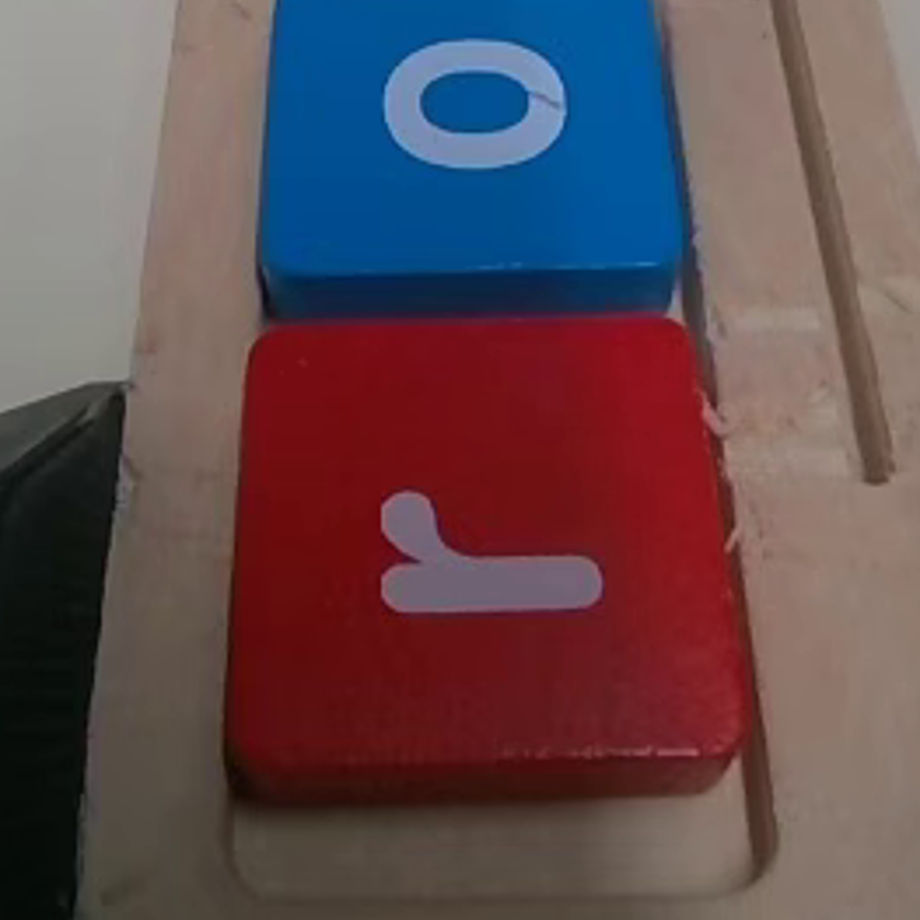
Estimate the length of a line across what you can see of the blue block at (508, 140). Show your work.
True size: about 3.2 cm
Endpoints: (268, 146), (670, 136)
Size in pixels = sqrt((670 - 268)^2 + (146 - 136)^2) = 402 px
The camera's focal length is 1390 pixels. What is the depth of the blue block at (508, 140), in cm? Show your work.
Depth = focal length * true size / size in pixels = 1390 * 3.2 / 402 = 11.1 cm
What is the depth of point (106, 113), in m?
0.132
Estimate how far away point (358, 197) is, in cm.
10.5
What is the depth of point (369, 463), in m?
0.093
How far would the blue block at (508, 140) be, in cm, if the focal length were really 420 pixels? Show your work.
Depth = focal length * true size / size in pixels = 420 * 3.2 / 402 = 3.3 cm
